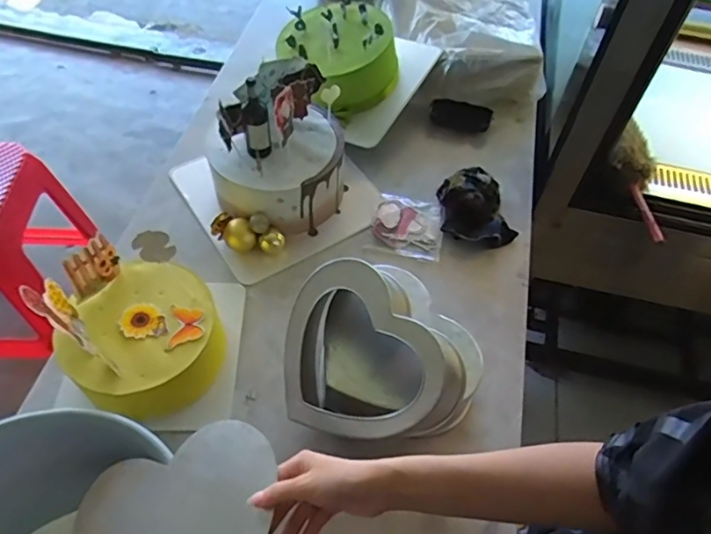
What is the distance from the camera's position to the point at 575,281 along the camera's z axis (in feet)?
3.560

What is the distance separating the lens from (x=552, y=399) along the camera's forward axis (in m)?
1.451

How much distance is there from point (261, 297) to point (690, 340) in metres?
1.173

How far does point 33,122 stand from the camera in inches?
75.12

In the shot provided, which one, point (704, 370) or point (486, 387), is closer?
point (486, 387)

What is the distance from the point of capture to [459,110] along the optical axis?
3.213 feet

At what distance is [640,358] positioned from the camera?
1.443 meters

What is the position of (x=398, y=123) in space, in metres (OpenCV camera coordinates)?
(0.075, -0.248, 0.964)

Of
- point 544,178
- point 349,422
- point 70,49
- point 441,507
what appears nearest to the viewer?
point 441,507

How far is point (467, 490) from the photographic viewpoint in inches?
16.97

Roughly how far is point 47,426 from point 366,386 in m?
0.320

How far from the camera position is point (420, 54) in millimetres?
1002

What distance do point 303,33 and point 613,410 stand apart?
1.147 metres

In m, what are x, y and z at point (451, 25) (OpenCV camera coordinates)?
(0.172, -0.432, 0.994)

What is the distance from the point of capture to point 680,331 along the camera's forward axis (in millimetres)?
1376

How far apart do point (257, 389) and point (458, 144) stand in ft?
1.785

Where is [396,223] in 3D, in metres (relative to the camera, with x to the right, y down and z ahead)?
(0.063, -0.066, 0.839)

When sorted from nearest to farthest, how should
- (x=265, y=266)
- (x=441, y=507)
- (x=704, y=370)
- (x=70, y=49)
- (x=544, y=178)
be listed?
1. (x=441, y=507)
2. (x=265, y=266)
3. (x=544, y=178)
4. (x=704, y=370)
5. (x=70, y=49)

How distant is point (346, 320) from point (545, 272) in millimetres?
557

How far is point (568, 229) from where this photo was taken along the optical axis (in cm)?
97.1

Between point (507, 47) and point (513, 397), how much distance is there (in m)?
0.600

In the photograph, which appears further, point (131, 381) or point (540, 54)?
point (540, 54)

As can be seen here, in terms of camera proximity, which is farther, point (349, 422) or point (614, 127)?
point (614, 127)
